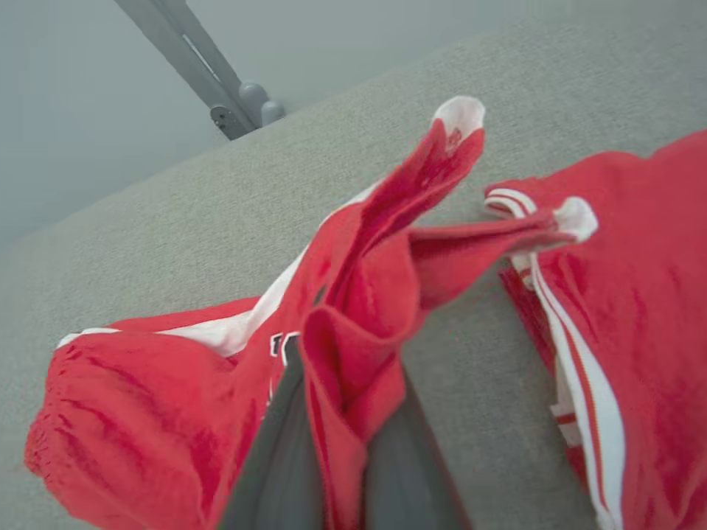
### Which of the red garment at (140, 412) and the point at (641, 397) is at the greater distance from the camera?
red garment at (140, 412)

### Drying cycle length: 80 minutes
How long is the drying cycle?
The drying cycle is 80 minutes long.

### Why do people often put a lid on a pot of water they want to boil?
A lid keeps the heat in, so the water boils faster.

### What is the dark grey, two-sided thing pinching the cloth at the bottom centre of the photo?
The gripper's jaws

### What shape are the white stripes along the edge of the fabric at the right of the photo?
They are long, narrow strips.

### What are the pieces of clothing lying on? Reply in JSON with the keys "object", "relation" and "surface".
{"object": "clothing", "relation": "on", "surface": "grey fabric-like surface"}

